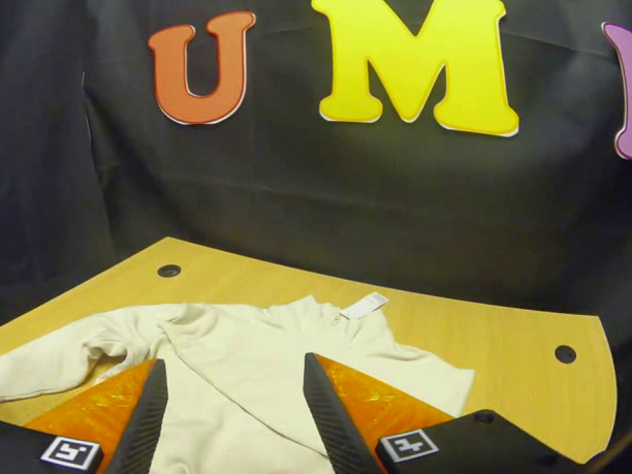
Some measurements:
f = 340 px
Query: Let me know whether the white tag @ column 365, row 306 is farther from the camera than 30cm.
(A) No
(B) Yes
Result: (B) Yes
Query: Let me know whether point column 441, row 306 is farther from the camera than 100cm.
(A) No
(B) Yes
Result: (A) No
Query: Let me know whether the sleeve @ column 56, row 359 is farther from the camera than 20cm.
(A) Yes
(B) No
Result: (A) Yes
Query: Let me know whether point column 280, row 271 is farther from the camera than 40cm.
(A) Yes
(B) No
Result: (A) Yes
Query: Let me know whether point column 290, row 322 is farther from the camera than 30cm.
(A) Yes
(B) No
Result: (A) Yes
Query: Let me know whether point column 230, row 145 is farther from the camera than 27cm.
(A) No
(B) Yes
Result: (B) Yes
